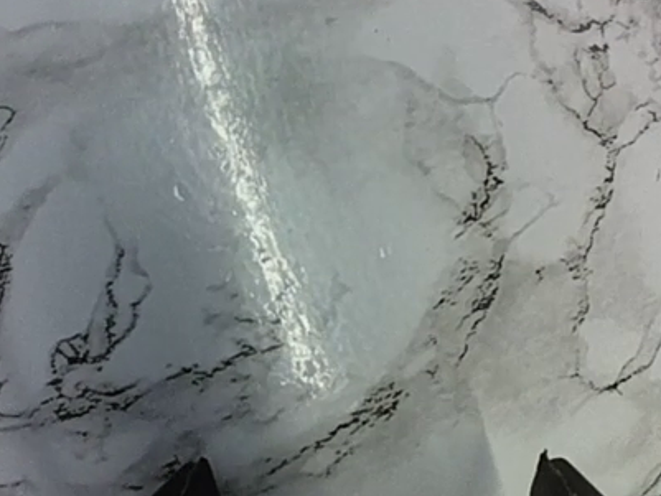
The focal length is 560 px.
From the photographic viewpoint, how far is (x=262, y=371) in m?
0.105

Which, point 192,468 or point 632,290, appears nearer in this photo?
point 192,468

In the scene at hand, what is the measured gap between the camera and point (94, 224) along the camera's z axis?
9.9cm

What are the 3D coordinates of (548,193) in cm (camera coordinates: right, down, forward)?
(4.9, -1.2, 11.9)

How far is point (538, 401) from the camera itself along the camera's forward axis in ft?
0.386

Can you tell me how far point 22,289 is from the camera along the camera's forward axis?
95 millimetres

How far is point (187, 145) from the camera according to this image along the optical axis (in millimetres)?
103

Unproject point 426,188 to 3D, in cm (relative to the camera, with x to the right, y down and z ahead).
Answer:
(2.0, -1.2, 11.3)

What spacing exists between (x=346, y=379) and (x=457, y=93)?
0.212ft

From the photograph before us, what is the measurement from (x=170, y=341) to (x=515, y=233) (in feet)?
0.246

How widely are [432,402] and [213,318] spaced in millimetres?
48

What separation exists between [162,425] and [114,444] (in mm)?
10

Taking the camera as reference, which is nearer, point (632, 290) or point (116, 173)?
point (116, 173)

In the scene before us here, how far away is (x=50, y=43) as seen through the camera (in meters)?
0.097

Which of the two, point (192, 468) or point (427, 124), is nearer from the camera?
point (192, 468)

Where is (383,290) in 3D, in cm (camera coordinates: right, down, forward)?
(1.0, 0.9, 11.0)

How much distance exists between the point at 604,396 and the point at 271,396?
80 mm

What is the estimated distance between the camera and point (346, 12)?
11.0 centimetres

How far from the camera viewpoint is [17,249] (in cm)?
9.5

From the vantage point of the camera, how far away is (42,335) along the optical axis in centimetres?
9.6

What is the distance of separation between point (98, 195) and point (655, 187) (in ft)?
0.431
